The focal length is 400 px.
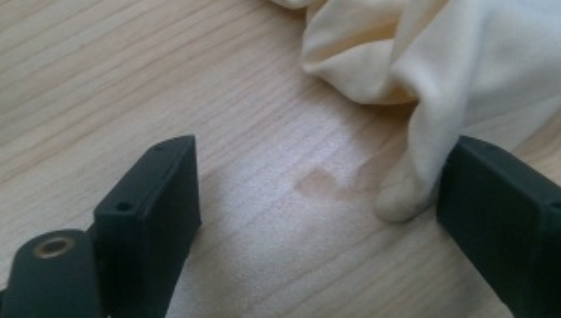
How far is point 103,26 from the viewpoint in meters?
0.133

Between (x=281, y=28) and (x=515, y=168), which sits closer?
(x=515, y=168)

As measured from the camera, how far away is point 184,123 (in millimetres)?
121

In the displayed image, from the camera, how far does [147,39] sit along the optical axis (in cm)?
13.1

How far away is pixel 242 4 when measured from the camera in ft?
0.442

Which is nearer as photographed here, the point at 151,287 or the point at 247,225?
the point at 151,287

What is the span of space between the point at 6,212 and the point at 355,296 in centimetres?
9.8

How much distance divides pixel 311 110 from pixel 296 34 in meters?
0.028

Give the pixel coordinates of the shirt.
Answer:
[402,19]

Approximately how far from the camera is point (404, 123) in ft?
0.391

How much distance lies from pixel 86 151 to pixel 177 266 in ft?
0.190

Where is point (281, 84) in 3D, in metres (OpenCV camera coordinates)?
(0.000, -0.023, 0.124)

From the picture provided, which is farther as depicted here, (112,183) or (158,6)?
(158,6)

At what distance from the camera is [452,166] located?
0.088 meters

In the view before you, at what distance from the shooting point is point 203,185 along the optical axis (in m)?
0.114

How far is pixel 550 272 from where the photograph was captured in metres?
0.067

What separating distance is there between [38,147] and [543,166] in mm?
146

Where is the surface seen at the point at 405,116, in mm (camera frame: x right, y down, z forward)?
(37, -13, 120)
